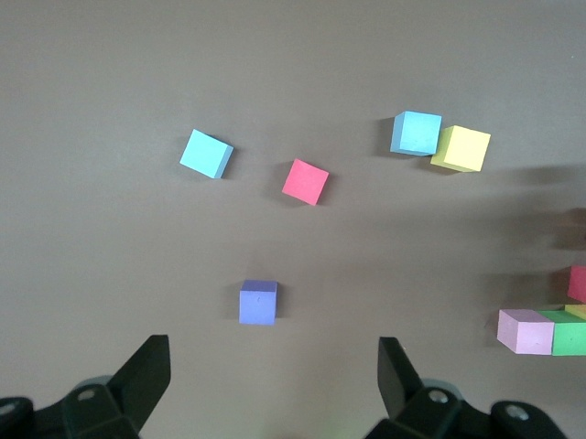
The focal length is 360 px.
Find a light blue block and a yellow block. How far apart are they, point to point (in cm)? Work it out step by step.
Light blue block: at (206, 155), depth ≈ 56.9 cm
Yellow block: at (462, 146), depth ≈ 56.7 cm
Difference across the image ≈ 41.2 cm
Depth difference = 56.9 − 56.7 = 0.2 cm
Distance = √(difference across the image² + depth difference²) = √(41.2² + 0.2²) = 41.2 cm
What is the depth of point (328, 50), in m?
0.606
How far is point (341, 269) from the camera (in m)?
0.656
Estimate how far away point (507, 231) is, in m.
0.649
